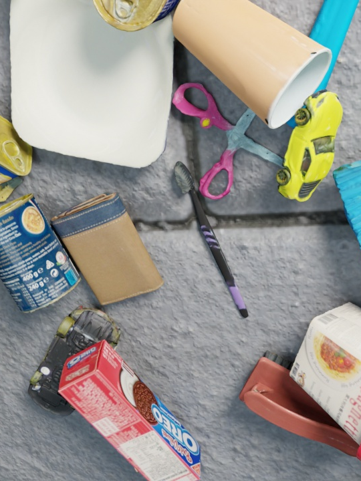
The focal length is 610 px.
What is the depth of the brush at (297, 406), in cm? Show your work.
Edges: (259, 359), (355, 456)
Real span across the view ≈ 14.8 cm
Span in the image = √((355 - 259)² + (456 - 359)²) = 136 px
Distance = focal length × real span / span in the image = 610 × 14.8 / 136 = 66.4 cm
